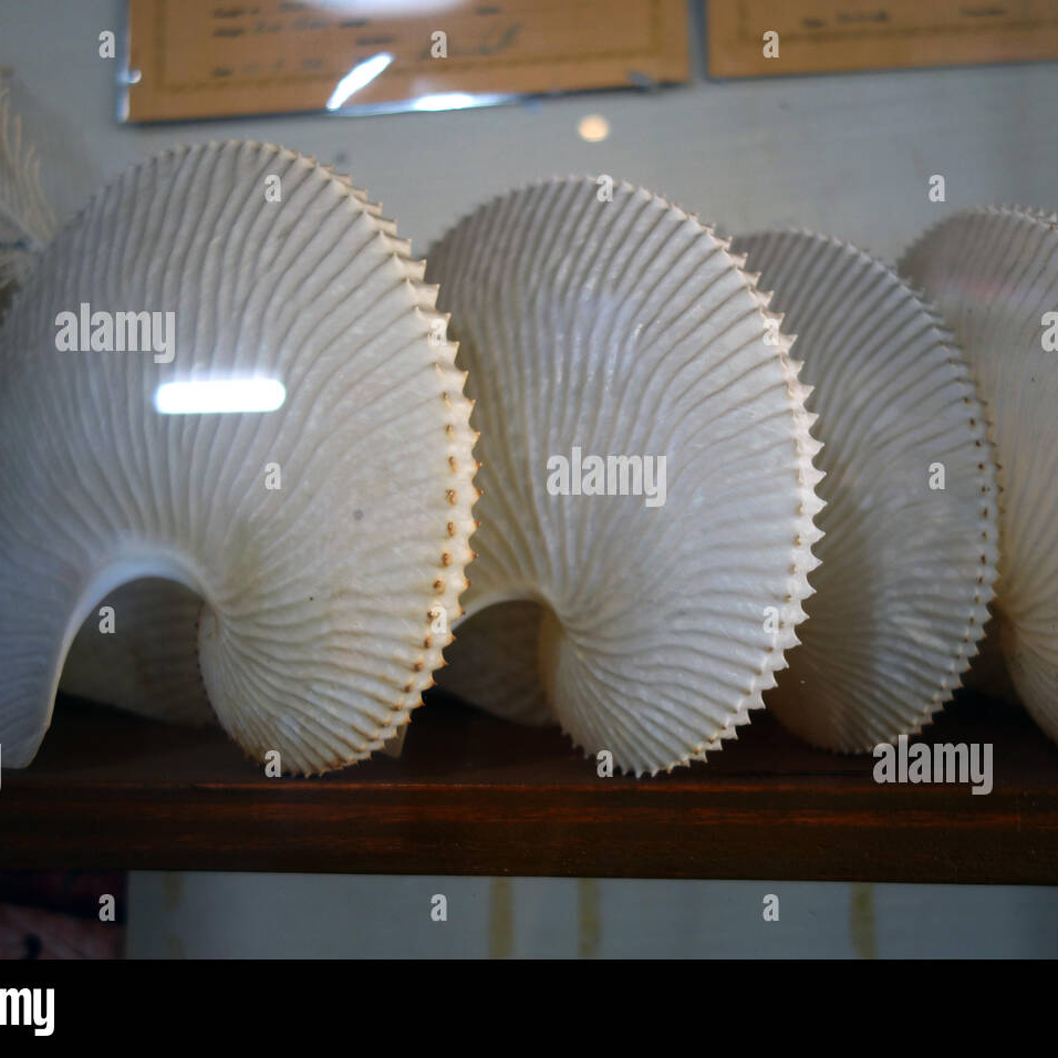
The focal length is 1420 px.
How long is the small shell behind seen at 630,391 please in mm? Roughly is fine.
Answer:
151 millimetres
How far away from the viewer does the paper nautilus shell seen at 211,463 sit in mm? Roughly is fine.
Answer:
340 millimetres
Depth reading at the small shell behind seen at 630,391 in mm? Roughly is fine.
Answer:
356 millimetres
